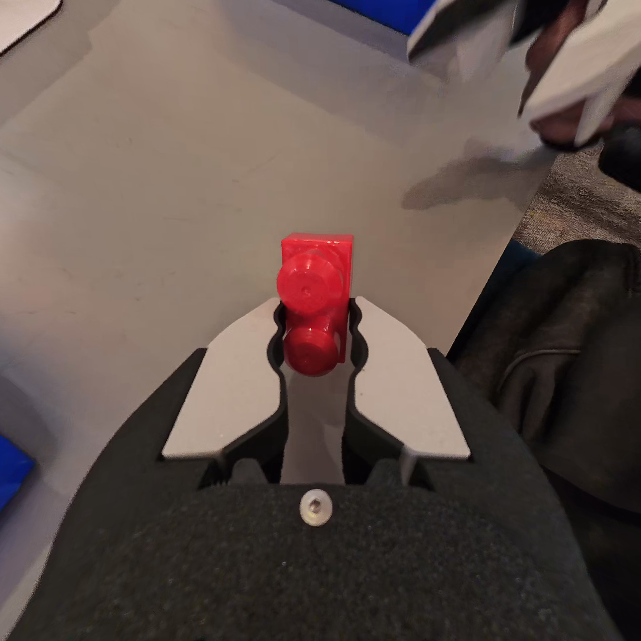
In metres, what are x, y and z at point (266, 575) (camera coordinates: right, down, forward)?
(-0.008, 0.039, 0.041)

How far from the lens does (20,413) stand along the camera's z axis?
17.9 centimetres

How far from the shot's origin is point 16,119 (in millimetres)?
239

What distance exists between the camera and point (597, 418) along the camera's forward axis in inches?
7.41

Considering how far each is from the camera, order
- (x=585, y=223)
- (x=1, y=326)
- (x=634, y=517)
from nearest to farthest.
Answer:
(x=634, y=517) → (x=1, y=326) → (x=585, y=223)

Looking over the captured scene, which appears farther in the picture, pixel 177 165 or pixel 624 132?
pixel 624 132

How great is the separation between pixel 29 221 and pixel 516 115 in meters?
0.418

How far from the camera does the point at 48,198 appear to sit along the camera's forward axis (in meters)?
0.219

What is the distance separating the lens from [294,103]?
24.3cm

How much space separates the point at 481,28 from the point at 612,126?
0.340 ft

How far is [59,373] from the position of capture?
0.186 meters

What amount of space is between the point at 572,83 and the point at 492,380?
0.220 metres

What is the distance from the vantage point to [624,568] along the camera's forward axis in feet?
0.517

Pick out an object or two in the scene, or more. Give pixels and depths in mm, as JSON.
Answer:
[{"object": "dark jacket", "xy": [555, 347], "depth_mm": 231}, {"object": "red two-stud mega block", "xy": [313, 294], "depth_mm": 106}, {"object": "grey table", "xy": [156, 173], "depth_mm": 225}]

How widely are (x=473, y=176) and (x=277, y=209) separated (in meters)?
0.164

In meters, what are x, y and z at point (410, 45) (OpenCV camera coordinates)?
(0.048, -0.146, 0.143)

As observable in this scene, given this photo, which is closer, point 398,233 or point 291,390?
point 291,390

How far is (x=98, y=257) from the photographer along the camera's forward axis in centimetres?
20.7
